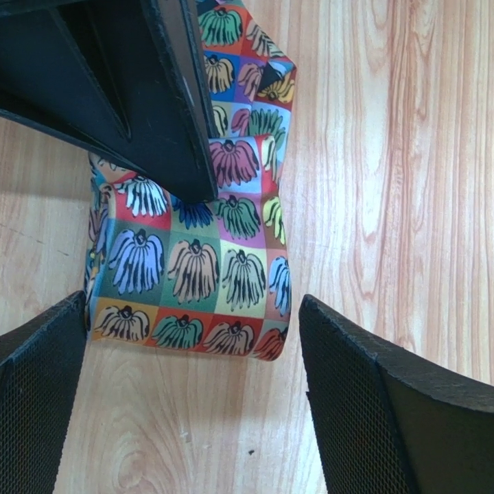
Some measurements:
How far does the fabric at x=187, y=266 sit to either side of the jaws? (in meters)

0.002 to the left

How far must you still advance to be level with the fabric? (in meters)

0.006

